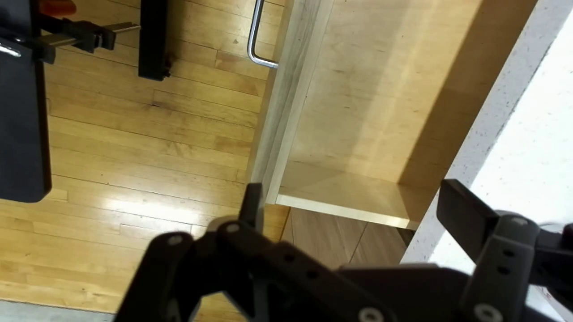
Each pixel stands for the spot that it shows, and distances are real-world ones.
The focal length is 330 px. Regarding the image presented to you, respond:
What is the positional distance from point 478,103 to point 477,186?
0.161m

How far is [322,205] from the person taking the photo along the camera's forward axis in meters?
0.376

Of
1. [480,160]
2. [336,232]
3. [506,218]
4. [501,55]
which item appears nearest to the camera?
[506,218]

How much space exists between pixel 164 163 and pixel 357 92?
1.034 meters

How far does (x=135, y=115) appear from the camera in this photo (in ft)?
3.843

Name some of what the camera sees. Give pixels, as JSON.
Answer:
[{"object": "metal handle", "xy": [253, 33]}]

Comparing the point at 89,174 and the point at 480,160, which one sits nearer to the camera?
the point at 480,160

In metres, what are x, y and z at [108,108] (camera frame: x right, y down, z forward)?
(-0.635, -0.184, 1.156)

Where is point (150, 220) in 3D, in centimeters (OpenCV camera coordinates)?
(-58.4, 25.1, 138.2)

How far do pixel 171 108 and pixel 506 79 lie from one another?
1.086 metres

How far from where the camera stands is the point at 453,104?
39.9 cm

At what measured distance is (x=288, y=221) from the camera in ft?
3.694

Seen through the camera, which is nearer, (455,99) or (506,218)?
(506,218)

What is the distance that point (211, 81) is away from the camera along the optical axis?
113.2 centimetres

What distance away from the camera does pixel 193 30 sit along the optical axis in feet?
3.488

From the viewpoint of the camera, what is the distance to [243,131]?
3.983ft

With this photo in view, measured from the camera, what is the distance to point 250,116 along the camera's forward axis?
3.898ft

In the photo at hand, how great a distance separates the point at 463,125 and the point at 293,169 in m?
0.218
